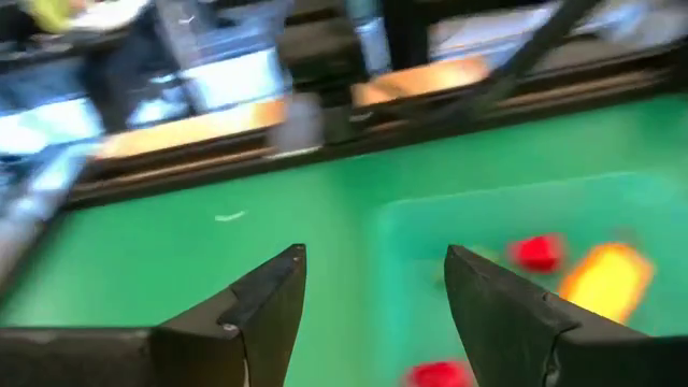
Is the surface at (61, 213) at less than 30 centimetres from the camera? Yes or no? No.
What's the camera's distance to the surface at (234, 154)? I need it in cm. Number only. 41
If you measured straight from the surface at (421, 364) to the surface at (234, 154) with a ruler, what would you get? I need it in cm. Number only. 31
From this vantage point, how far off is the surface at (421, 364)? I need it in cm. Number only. 21
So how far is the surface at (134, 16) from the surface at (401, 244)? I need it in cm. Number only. 156
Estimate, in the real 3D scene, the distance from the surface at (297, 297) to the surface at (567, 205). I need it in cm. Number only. 22
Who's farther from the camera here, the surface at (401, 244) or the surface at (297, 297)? surface at (401, 244)
